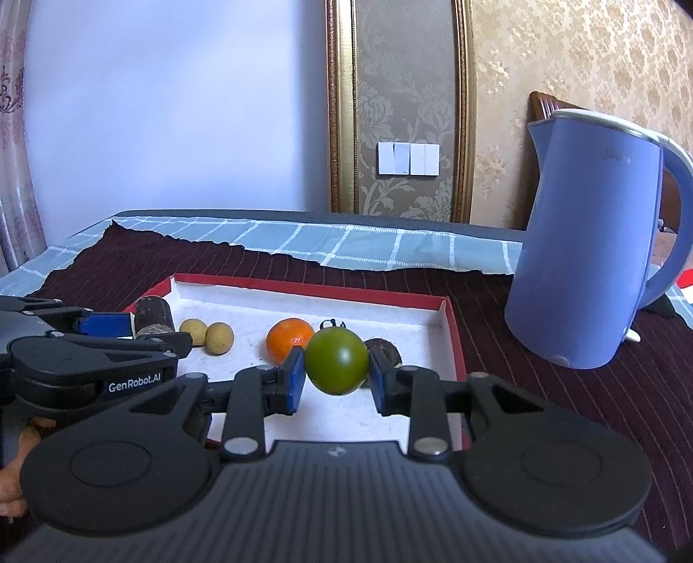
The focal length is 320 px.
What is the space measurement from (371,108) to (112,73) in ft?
2.951

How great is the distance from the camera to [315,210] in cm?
98.4

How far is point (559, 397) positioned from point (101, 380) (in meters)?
0.311

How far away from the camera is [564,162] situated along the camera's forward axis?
213mm

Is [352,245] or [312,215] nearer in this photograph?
[352,245]

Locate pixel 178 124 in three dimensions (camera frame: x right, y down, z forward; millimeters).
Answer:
(-495, -471, 856)

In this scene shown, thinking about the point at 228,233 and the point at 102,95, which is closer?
the point at 228,233

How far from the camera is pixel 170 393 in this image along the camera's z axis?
79 mm

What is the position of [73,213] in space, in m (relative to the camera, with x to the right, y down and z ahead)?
(-1.037, -0.241, 0.951)

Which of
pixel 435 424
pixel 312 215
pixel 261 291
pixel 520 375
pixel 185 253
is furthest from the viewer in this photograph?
pixel 312 215

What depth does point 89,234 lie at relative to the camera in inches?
26.20

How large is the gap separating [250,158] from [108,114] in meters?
0.575

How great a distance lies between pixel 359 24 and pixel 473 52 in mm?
322

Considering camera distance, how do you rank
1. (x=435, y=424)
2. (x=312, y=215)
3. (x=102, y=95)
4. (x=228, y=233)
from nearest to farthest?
(x=435, y=424), (x=228, y=233), (x=312, y=215), (x=102, y=95)

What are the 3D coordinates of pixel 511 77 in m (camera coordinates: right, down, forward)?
(0.547, -0.612, 0.757)

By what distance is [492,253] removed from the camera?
0.466m

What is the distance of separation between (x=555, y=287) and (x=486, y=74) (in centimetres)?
84.1

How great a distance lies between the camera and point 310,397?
0.236 meters

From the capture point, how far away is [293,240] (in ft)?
1.786

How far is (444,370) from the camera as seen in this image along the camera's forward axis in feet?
0.810

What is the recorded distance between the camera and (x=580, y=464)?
0.040 metres

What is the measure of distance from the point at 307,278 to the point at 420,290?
143 millimetres

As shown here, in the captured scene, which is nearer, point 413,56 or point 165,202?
point 413,56
